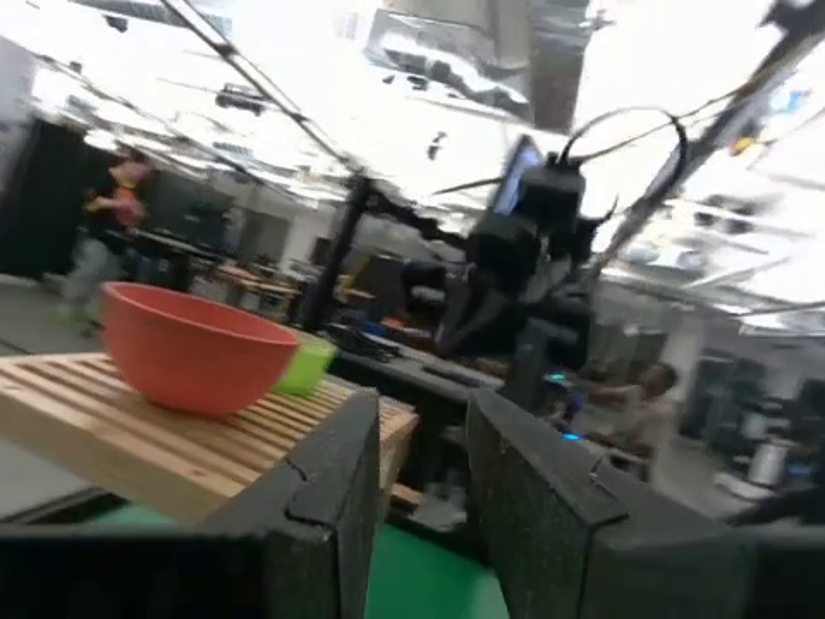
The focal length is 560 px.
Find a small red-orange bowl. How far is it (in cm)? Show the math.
Pixel: (200, 353)
Edges: (103, 330), (277, 379)
Size in pixels = √((277 − 103)² + (379 − 330)²) = 181 px
Actual size ≈ 12.2 cm
Depth = focal length × actual size ÷ size in pixels = 560 × 12.2 ÷ 181 = 37.7 cm
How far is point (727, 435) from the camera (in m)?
4.51
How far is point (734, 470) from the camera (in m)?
4.48
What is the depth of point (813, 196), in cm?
414.2
